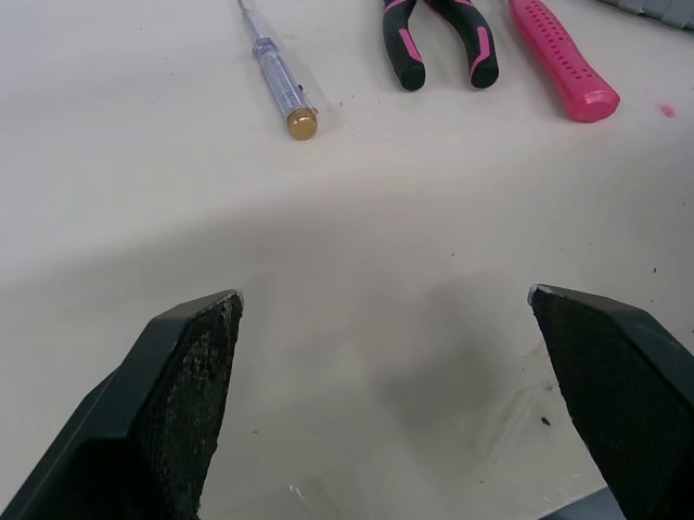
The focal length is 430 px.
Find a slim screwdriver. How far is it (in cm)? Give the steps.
Pixel: (275, 72)
Edge pixels: (262, 75), (286, 63)
Apparent size = √((286 - 262)² + (75 - 63)²) = 27 px
Actual size ≈ 1.2 cm
Distance from the camera = focal length · actual size / apparent size = 430 · 1.2 / 27 = 19.1 cm
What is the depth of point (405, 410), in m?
0.125
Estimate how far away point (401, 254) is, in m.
0.151
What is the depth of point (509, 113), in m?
0.194
